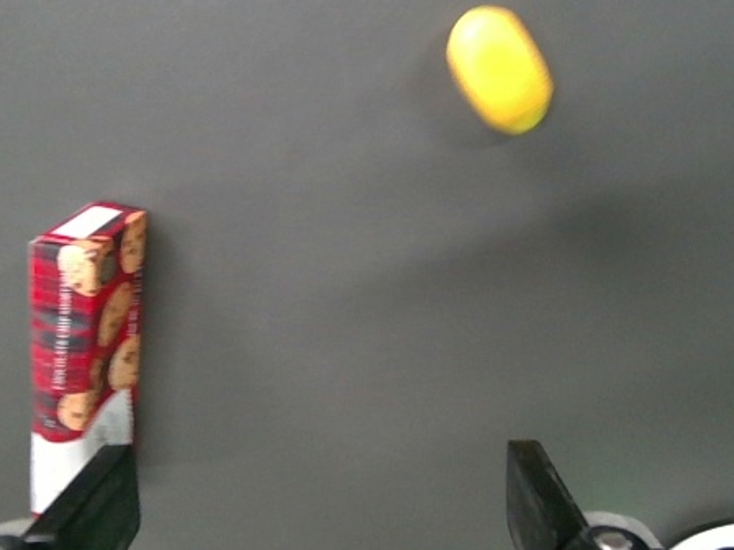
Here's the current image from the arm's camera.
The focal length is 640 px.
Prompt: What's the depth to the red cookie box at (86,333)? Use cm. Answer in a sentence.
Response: Seen from the camera, the red cookie box at (86,333) lies at a depth of 42.7 cm.

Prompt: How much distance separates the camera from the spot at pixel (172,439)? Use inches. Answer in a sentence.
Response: From the viewpoint of this photo, the spot at pixel (172,439) is 21.8 in away.

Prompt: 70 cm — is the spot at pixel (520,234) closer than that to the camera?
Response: Yes

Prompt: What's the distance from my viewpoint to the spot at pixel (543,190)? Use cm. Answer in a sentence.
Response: The estimated depth of the spot at pixel (543,190) from the camera is 46.3 cm.

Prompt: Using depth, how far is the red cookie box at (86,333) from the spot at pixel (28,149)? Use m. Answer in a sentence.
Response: A straight line from the red cookie box at (86,333) to the spot at pixel (28,149) would be 0.148 m long.

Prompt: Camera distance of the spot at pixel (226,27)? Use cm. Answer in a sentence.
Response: Measured from the camera, the spot at pixel (226,27) is 42.3 cm away.

